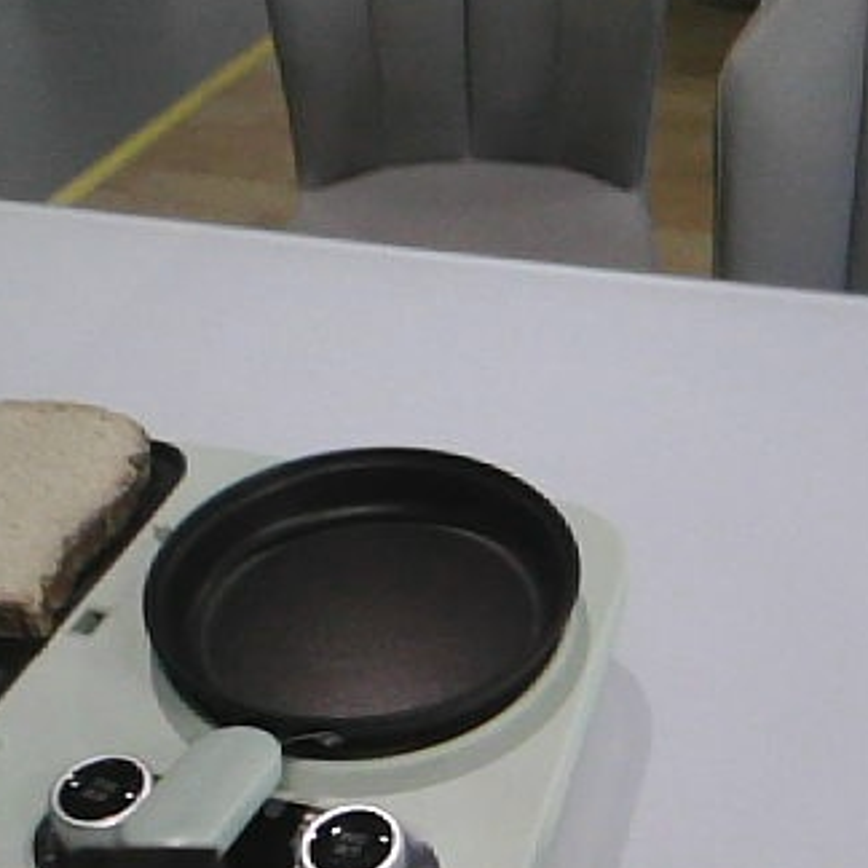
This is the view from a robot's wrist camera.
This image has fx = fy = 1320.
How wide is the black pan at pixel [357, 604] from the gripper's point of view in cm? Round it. 16 cm.
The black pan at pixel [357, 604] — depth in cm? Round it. 52 cm.
